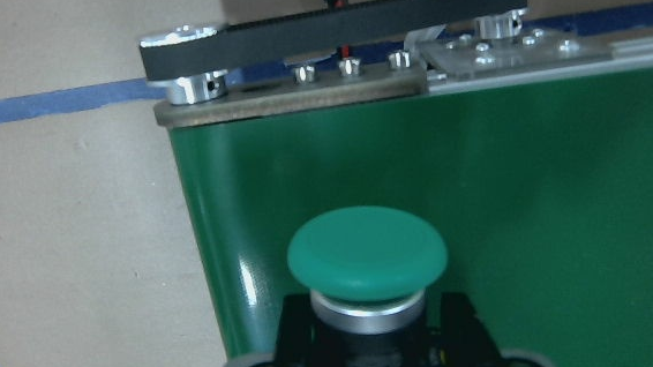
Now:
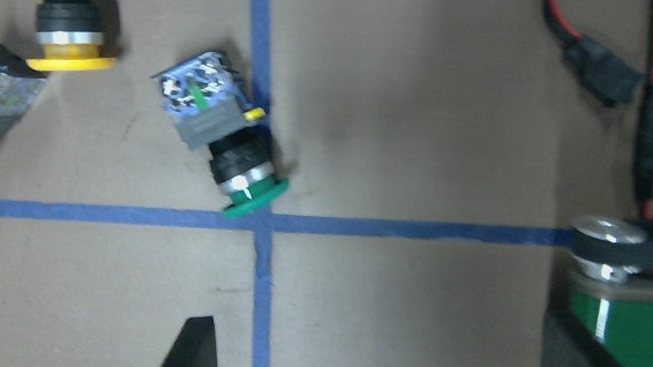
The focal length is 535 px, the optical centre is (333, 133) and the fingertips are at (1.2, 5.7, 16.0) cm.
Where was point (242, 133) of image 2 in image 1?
out of view
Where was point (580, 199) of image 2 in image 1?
[256, 12]
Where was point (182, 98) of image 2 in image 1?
out of view
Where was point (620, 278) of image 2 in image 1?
[206, 95]
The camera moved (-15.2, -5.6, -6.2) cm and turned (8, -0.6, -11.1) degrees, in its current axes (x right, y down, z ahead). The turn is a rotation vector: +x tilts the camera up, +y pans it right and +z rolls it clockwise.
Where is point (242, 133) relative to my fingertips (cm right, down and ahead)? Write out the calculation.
In image 1: out of view, so can't triangulate
Depth by eye ≈ 25.8 cm
Right of the camera = (x - centre x) * depth / focal length = (242 - 333) * 25.8 / 535 = -4.4 cm
Down from the camera = (y - centre y) * depth / focal length = (133 - 133) * 25.8 / 535 = 0.0 cm
From the fingertips = (right, down, depth) - fingertips = (-4.4, 0.0, 25.8) - (1.2, 5.7, 16.0) = (-5.6, -5.7, 9.8) cm
Between the fingers? no
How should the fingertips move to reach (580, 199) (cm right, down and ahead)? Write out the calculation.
In image 1: (256, 12)
Lens distortion: small
Corrected for the turn = (256, 12) rotated by (-8, 0.6, 11.1) degrees = (280, 77)
Disparity in x = 280 - 580 = -300 px
Pixels from centre = 280 - 333 = -53 px
Depth = (focal length * move right - pixels from centre * move ahead) / disparity = (535 * (-15.2) - (-53) * (-6.2)) / (-300) = (-8132 - 328.6) / (-300) = -8460.6 / (-300) = 28.2 cm
Right of the camera = (x - centre x) * depth / focal length = (580 - 333) * 28.2 / 535 = 13.0 cm
Down from the camera = (y - centre y) * depth / focal length = (199 - 133) * 28.2 / 535 = 3.5 cm
From the fingertips = (right, down, depth) - fingertips = (13.0, 3.5, 28.2) - (1.2, 5.7, 16.0) = (11.8, -2.2, 12.2) cm
Between the fingers? no
